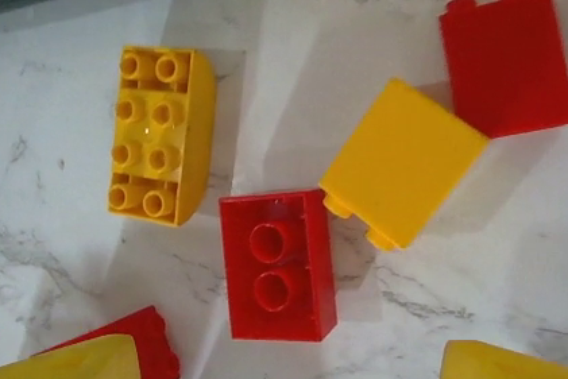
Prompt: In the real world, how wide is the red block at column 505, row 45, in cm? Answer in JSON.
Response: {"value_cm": 3.0}

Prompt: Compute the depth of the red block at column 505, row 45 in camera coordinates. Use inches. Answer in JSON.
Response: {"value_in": 5.9}

